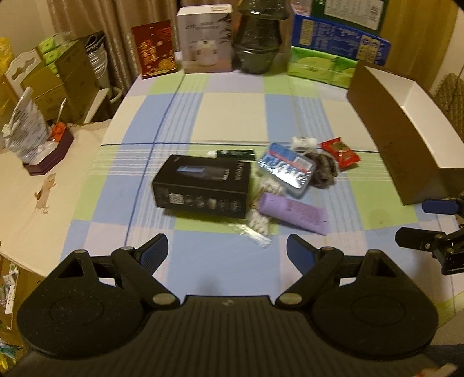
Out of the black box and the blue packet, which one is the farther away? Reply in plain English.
The blue packet sits farther back.
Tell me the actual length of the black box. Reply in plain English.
Around 0.125 m, longest side.
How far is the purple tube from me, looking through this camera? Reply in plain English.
0.280 m from the camera.
